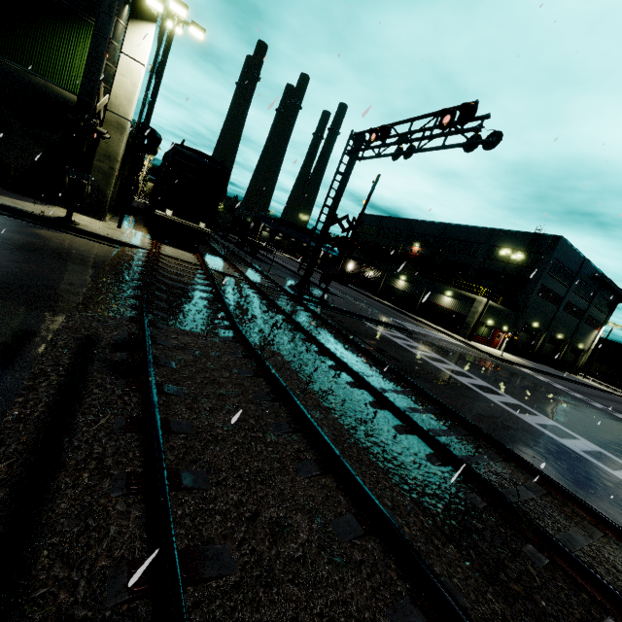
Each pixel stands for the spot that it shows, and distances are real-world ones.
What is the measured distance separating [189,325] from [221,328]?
2.57 feet

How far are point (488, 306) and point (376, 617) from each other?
37.4 m

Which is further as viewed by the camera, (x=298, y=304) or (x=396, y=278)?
(x=396, y=278)

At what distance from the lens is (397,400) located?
7.34m

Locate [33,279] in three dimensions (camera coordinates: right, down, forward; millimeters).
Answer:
(-5740, -653, 6434)

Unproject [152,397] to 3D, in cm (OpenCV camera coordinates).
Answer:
(-183, 100, 359)

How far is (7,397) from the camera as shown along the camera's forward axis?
3.30 m

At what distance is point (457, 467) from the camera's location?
500 centimetres

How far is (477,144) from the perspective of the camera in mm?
10859

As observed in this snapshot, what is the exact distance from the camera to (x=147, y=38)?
1401cm

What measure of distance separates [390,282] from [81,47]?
131 feet

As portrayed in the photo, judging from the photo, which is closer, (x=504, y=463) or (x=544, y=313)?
(x=504, y=463)

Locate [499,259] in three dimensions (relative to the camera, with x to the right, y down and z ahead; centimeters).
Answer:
(2511, -681, 4153)

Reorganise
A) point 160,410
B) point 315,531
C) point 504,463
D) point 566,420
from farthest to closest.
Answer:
point 566,420, point 504,463, point 160,410, point 315,531

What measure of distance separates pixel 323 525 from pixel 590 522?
4934mm

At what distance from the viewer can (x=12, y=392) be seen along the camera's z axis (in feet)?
11.1

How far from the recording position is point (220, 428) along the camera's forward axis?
3.93m

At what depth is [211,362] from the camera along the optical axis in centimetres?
562

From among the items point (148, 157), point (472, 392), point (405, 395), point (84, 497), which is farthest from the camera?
point (148, 157)

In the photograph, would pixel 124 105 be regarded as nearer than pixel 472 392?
No

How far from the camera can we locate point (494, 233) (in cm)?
4275

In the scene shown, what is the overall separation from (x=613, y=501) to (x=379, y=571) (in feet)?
25.0

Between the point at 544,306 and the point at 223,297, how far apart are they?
44.6 metres
